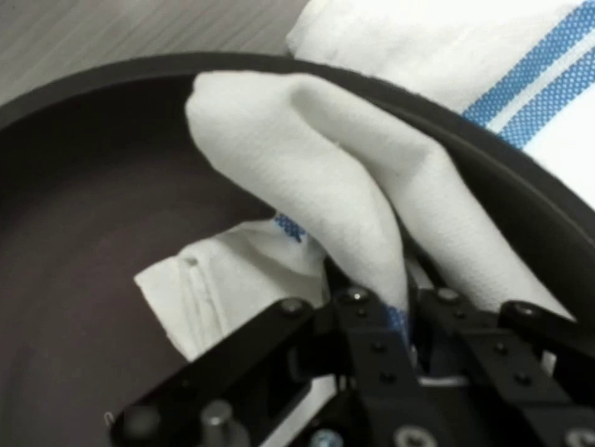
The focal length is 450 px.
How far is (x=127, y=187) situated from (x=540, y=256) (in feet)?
0.489

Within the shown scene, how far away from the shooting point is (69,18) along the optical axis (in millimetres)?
203

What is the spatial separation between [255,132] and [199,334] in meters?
0.094

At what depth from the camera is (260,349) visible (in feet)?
0.346

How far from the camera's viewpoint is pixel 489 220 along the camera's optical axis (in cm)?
13.5

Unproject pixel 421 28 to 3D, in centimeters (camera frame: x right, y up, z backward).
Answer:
(4.1, 6.4, -15.1)

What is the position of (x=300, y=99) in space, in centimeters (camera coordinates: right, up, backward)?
(0.1, 3.3, -12.0)

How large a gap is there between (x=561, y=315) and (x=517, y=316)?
0.023 m

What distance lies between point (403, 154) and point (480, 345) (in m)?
0.056

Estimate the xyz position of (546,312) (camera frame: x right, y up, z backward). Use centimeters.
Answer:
(6.6, -2.4, -12.1)

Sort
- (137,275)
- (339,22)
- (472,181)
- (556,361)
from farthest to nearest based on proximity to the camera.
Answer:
(137,275) → (339,22) → (472,181) → (556,361)

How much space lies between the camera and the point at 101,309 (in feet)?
0.631

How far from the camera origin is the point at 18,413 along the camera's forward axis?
0.200 meters

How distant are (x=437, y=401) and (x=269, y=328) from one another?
4.2 cm

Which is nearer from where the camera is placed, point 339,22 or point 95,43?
point 339,22

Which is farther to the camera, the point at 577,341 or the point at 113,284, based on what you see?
the point at 113,284

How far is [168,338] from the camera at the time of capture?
0.188 metres

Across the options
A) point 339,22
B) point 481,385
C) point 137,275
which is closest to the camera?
point 481,385

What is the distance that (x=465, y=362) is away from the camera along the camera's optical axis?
0.325 feet

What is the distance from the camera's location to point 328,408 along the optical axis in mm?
92

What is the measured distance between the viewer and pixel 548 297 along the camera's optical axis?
0.134 metres

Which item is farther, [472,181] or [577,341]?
[472,181]

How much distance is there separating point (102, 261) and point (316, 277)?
0.092 m
